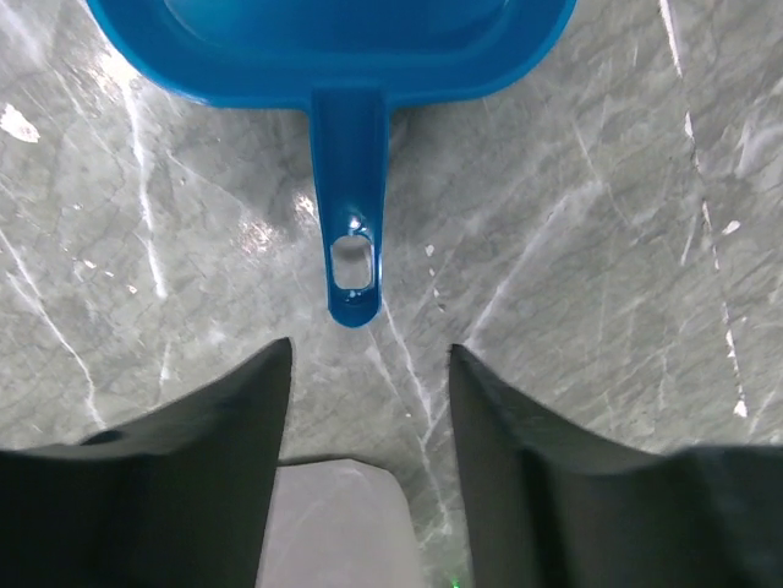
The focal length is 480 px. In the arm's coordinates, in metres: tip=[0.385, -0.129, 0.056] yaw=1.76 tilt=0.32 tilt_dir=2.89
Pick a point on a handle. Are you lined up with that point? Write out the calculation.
Handle: pixel (349, 116)
Spot straight below the gripper: (364, 313)
Offset right in the picture ≈ -0.003 m
Offset up in the picture ≈ 0.067 m
Picture right, in the arm's axes = (cos(yaw), sin(yaw)) = (cos(1.76), sin(1.76)) = (-0.188, 0.982)
Picture up, in the arm's axes = (-sin(yaw), cos(yaw)) = (-0.982, -0.188)
Move = offset right × picture right + offset up × picture up = -0.003 × (-0.188, 0.982) + 0.067 × (-0.982, -0.188) = (-0.065, -0.016) m
Goal = tip + move = (0.385, -0.129) + (-0.065, -0.016) = (0.320, -0.145) m
Length of the move = √((-0.065)² + (-0.016)²) = 0.067 m
Lined up (within 0.02 m)? 0.067 ≥ 0.02, so no
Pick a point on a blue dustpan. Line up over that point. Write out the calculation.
Blue dustpan: pixel (346, 61)
Spot straight below the gripper: (364, 313)
Offset right in the picture ≈ -0.001 m
Offset up in the picture ≈ 0.078 m
Picture right, in the arm's axes = (cos(yaw), sin(yaw)) = (cos(1.76), sin(1.76)) = (-0.188, 0.982)
Picture up, in the arm's axes = (-sin(yaw), cos(yaw)) = (-0.982, -0.188)
Move = offset right × picture right + offset up × picture up = -0.001 × (-0.188, 0.982) + 0.078 × (-0.982, -0.188) = (-0.076, -0.016) m
Goal = tip + move = (0.385, -0.129) + (-0.076, -0.016) = (0.309, -0.145) m
Length of the move = √((-0.076)² + (-0.016)²) = 0.078 m
Lined up already (within 0.02 m)? 0.078 ≥ 0.02, so no
